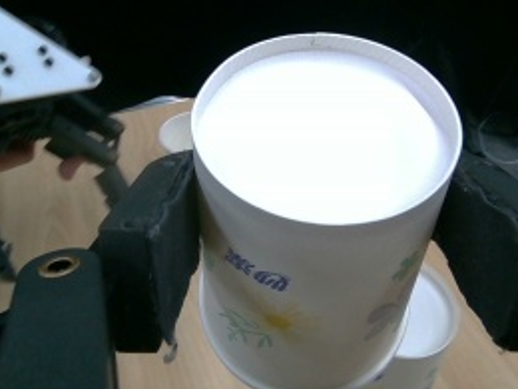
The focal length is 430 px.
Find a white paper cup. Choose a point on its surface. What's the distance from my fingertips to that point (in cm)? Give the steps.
Where the fingertips would meet: at (316, 192), depth ≈ 11.2 cm
White paper cup: at (327, 128), depth ≈ 8.8 cm
Forward = object depth - fingertip depth = 8.8 - 11.2 = -2.4 cm
Right of the fingertips ≈ 0.0 cm
Down from the fingertips ≈ -1.5 cm
Straight-line distance = √(forward² + right² + down²) = √((-2.4)² + 0.0² + (-1.5)²) = 2.8 cm
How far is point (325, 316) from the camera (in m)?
0.085
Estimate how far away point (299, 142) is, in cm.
8.6
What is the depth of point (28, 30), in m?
0.248
